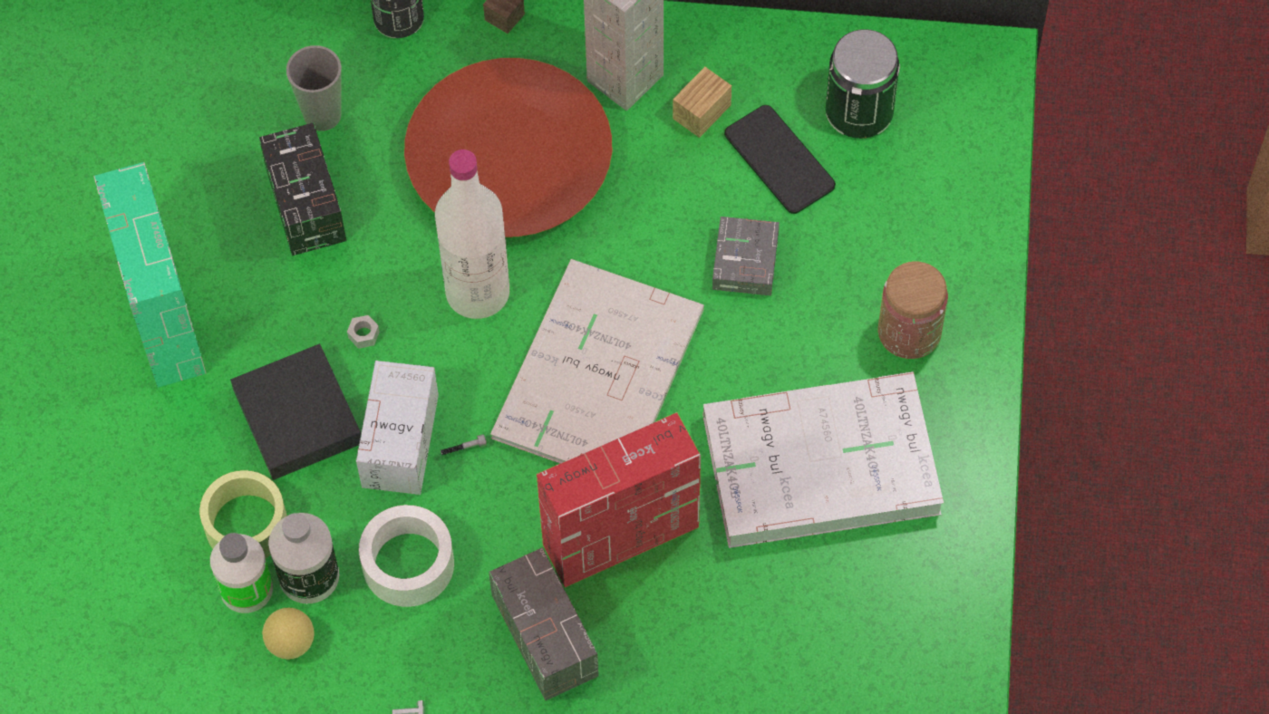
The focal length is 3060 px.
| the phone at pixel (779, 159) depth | 3.69 m |
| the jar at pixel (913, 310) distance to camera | 3.48 m |
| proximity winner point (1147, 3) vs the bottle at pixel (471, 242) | the bottle at pixel (471, 242) |
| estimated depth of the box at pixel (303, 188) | 3.60 m |
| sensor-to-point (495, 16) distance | 3.77 m |
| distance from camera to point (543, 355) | 3.57 m |
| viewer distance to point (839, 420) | 3.51 m |
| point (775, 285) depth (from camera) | 3.63 m |
